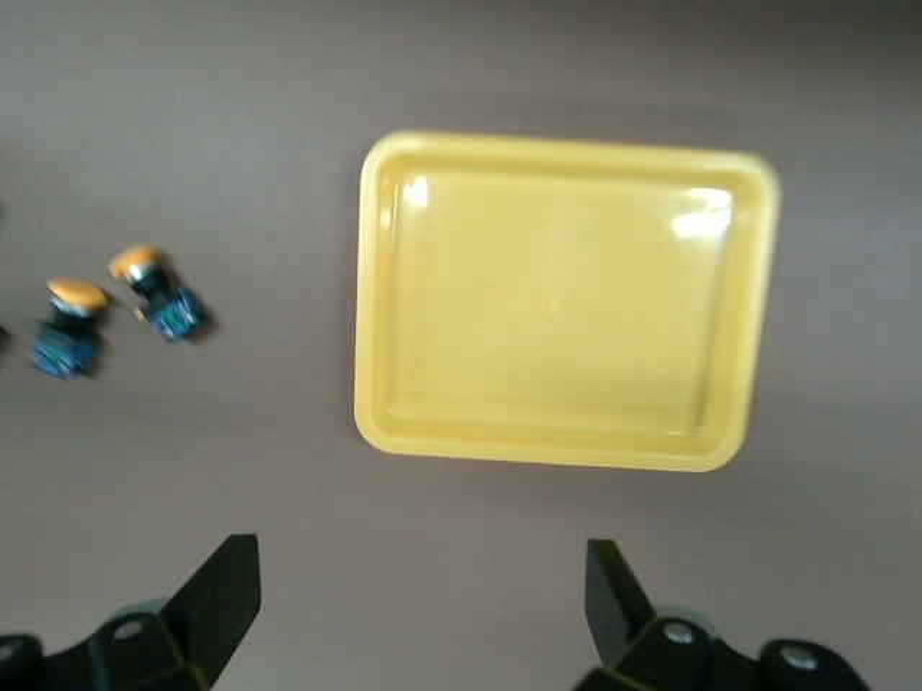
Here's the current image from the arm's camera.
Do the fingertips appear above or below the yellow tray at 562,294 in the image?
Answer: The fingertips appear below the yellow tray at 562,294 in the image.
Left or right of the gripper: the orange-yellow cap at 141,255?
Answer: Left, I think.
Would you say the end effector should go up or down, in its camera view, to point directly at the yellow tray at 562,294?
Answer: Should be up.
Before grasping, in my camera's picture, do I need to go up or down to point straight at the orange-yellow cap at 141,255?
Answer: It has to go up to point at the orange-yellow cap at 141,255.
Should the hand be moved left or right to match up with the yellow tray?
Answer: Should be right.
